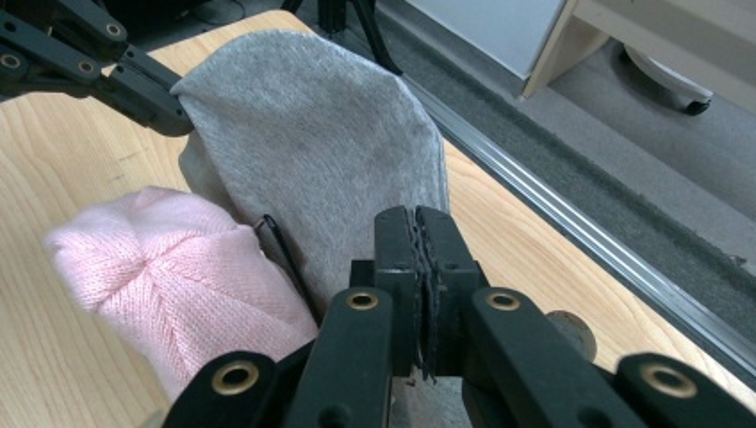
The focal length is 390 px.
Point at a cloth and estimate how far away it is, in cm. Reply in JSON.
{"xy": [164, 268], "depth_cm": 12.7}
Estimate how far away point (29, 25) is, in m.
0.145
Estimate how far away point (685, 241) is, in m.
1.109
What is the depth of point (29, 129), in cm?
39.7
